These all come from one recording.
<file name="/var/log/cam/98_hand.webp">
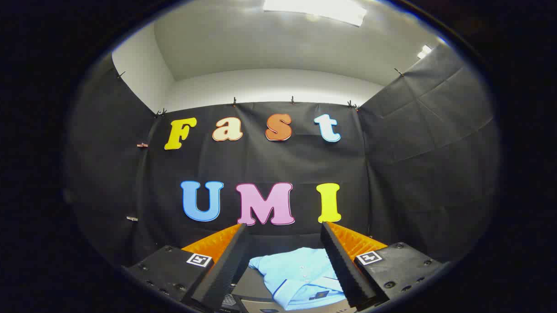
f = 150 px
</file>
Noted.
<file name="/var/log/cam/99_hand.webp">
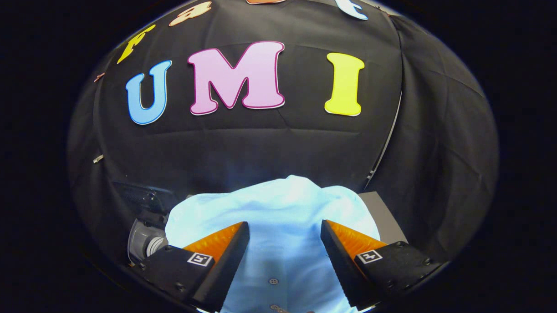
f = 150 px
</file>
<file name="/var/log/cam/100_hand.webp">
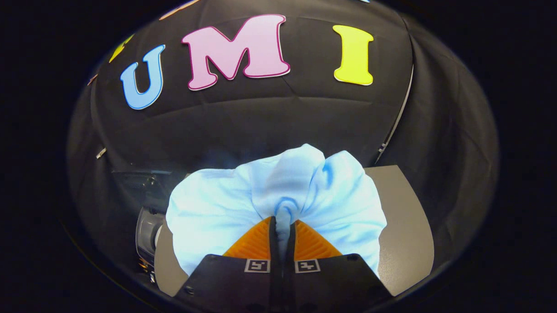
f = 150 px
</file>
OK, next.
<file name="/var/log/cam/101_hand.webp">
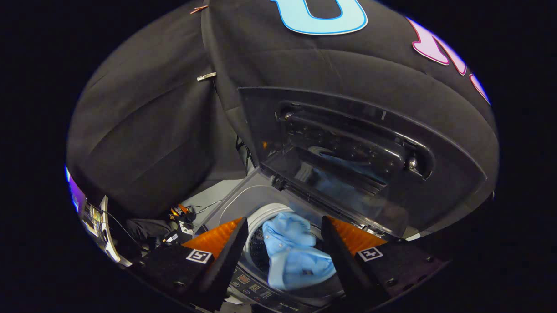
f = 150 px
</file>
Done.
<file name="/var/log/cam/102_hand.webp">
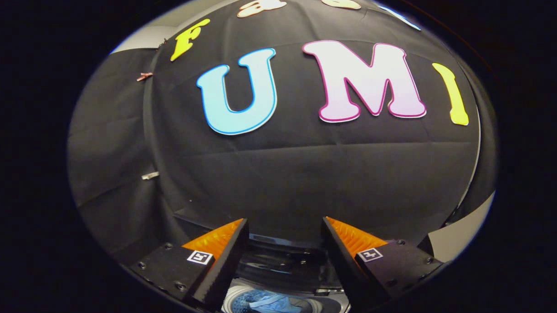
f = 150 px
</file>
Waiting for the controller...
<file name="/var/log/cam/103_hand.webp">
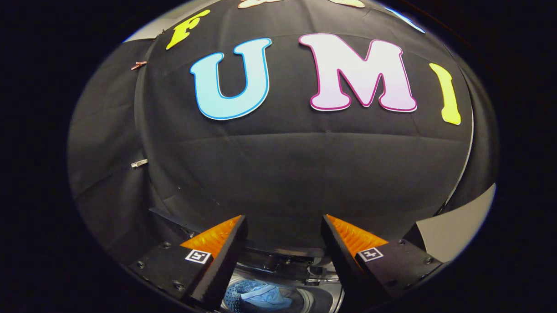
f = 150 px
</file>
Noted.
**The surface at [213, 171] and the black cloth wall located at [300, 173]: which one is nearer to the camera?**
black cloth wall located at [300, 173]

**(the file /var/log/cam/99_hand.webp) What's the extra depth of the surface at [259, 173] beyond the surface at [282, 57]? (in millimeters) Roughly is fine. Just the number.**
214

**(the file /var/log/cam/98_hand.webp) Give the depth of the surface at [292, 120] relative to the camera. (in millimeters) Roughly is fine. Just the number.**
1113

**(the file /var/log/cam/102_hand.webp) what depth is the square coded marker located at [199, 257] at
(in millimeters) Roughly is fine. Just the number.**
61

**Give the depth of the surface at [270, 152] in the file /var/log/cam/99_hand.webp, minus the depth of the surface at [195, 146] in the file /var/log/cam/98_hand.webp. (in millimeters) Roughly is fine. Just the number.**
-428

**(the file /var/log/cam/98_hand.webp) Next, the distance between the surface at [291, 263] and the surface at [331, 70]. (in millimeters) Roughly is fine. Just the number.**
2974

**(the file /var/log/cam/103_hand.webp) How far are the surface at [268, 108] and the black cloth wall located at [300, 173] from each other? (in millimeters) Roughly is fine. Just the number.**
242

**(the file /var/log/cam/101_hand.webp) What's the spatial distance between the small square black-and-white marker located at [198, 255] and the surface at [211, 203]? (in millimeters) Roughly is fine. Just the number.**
1196

